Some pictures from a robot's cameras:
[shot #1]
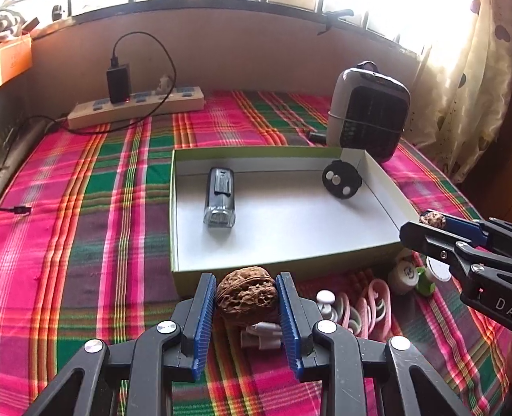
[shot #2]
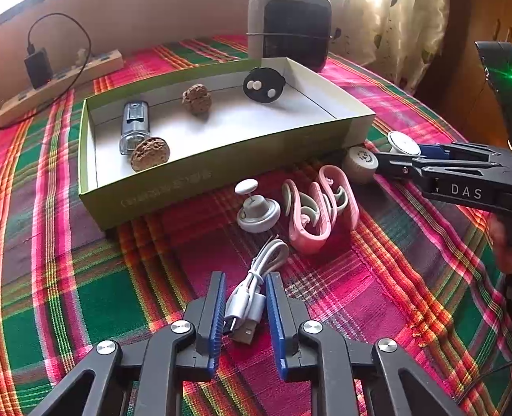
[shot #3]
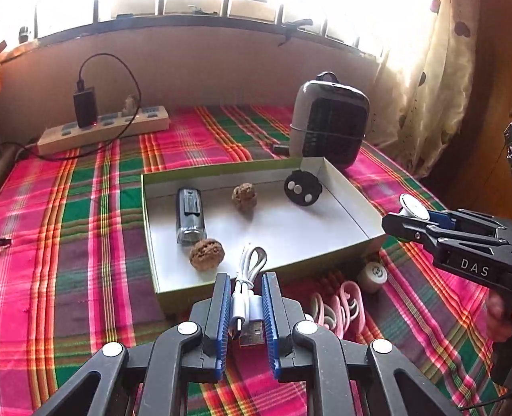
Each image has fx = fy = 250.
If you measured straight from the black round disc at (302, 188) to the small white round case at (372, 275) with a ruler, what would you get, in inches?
5.2
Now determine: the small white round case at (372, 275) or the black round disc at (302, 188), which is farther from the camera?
black round disc
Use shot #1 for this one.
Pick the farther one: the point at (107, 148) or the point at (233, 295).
point at (107, 148)
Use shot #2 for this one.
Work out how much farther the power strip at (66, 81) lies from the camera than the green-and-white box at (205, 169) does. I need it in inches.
5.0
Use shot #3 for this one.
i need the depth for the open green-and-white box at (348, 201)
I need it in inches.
11.7
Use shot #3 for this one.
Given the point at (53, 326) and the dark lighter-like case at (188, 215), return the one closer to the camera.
point at (53, 326)
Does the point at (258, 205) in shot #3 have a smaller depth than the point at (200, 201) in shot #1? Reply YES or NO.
NO
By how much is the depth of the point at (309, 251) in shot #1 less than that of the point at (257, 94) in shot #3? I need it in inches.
14.1
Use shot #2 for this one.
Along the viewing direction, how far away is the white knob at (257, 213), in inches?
5.4
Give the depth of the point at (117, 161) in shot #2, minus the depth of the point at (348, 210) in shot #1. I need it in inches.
-3.3
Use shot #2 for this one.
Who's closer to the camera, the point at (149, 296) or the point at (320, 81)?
point at (149, 296)
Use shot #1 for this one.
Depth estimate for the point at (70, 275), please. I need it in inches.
6.2
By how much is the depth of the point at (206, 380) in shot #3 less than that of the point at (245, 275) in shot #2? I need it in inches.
2.7
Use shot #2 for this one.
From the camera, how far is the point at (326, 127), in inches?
6.9
